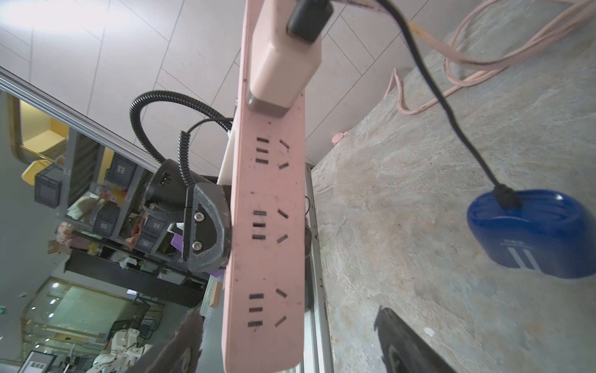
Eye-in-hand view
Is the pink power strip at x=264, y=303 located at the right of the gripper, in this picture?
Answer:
No.
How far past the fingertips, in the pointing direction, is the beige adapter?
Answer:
4.8cm.
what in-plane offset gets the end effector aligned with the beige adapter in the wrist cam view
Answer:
0.3cm to the left and 9.8cm up.
